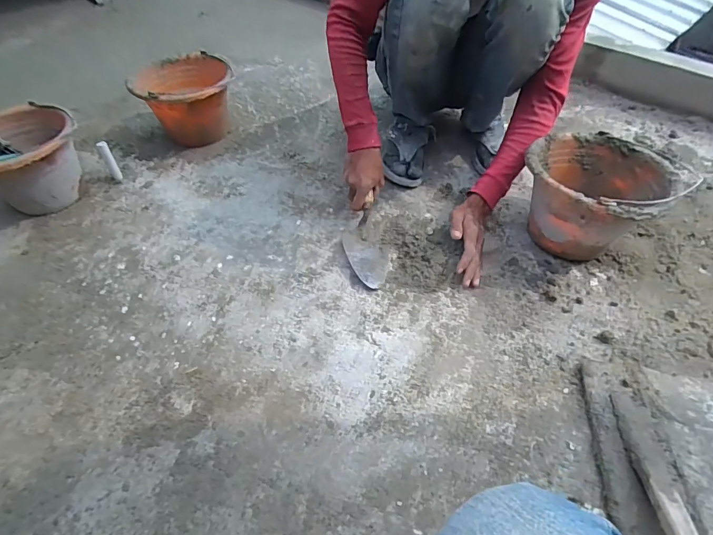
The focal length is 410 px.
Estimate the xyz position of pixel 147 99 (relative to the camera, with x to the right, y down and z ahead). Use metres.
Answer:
(-0.511, -0.411, 1.010)

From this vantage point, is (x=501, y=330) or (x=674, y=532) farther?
(x=501, y=330)

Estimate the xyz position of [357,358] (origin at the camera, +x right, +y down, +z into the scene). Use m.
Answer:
(0.001, 0.156, 0.709)

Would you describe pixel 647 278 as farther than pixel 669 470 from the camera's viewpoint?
Yes

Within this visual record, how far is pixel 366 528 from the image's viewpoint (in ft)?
1.790

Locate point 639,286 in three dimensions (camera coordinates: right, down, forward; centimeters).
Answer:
(54.4, 3.6, 79.3)

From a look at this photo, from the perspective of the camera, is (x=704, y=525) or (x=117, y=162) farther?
(x=117, y=162)

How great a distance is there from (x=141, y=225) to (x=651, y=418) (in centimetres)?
104.6

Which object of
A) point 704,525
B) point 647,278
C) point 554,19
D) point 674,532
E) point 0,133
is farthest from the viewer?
point 0,133

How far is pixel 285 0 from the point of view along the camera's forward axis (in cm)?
194.8

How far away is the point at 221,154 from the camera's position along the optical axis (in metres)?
1.125

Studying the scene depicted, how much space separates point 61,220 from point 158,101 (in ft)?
1.203

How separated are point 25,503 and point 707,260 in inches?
49.20

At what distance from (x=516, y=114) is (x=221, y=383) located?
80.4cm

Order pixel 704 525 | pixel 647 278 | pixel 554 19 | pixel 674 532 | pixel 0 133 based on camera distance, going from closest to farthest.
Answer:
pixel 674 532 → pixel 704 525 → pixel 554 19 → pixel 647 278 → pixel 0 133

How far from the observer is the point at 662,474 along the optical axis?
53.2cm

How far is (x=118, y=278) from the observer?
85.1cm

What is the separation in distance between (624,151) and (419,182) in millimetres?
424

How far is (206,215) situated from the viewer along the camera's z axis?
0.967 metres

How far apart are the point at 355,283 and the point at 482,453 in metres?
0.369

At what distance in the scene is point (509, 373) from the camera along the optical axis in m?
0.684

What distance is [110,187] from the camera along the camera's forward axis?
1049 mm

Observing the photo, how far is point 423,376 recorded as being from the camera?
686 millimetres
